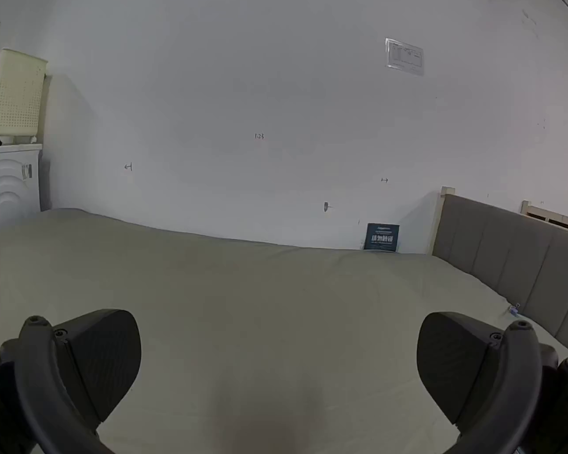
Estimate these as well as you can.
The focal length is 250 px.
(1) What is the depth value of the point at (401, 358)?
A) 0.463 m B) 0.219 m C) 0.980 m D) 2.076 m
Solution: A
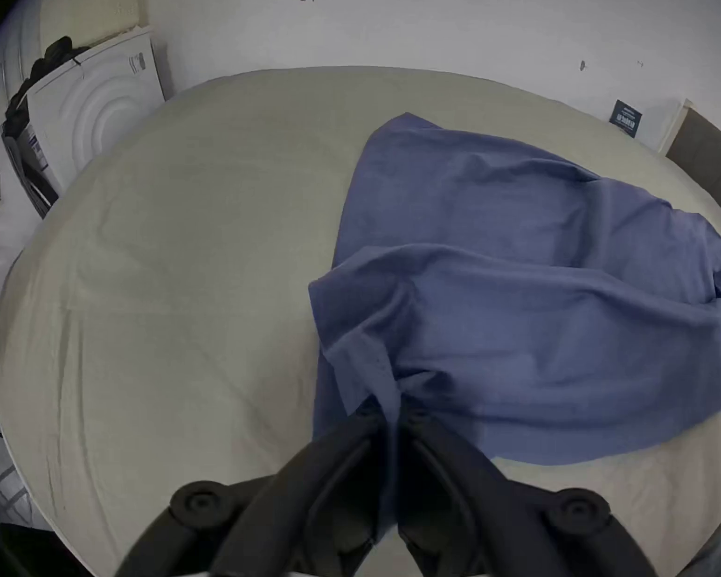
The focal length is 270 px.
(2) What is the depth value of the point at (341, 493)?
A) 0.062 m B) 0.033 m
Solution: A
